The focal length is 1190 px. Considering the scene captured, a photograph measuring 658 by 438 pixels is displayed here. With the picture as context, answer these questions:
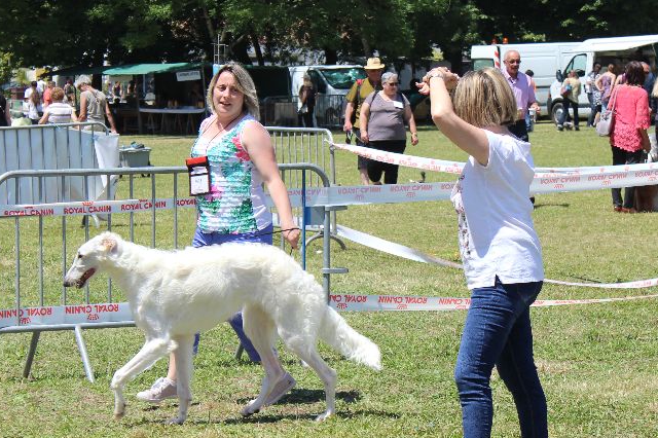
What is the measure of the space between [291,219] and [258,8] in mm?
33390

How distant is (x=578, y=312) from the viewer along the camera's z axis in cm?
897

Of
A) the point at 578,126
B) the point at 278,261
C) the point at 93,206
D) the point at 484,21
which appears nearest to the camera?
the point at 278,261

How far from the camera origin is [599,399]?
6558 millimetres

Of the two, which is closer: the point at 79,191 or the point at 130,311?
the point at 130,311

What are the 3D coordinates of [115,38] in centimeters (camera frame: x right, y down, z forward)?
(-831, -703, 4607)

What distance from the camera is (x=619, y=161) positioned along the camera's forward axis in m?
15.5

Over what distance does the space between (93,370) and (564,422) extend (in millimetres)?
2939

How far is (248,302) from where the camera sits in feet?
20.1

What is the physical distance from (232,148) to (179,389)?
4.25ft

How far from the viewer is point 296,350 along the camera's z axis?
607 cm

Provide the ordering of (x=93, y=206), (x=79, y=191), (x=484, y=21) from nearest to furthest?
(x=93, y=206)
(x=79, y=191)
(x=484, y=21)

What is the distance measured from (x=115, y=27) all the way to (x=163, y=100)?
597 cm

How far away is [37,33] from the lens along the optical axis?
44.2m

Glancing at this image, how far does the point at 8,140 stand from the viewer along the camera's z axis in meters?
15.0

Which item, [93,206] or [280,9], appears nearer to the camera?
[93,206]

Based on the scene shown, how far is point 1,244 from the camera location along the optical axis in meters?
13.2

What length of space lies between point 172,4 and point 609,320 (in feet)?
109

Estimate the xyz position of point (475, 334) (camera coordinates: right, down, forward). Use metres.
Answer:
(0.59, 0.47, 4.80)

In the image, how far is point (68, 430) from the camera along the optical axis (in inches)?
238

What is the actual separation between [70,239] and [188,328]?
26.7 ft

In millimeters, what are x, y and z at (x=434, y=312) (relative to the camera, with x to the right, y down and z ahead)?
(808, 713, 9130)

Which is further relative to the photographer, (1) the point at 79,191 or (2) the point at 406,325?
(1) the point at 79,191
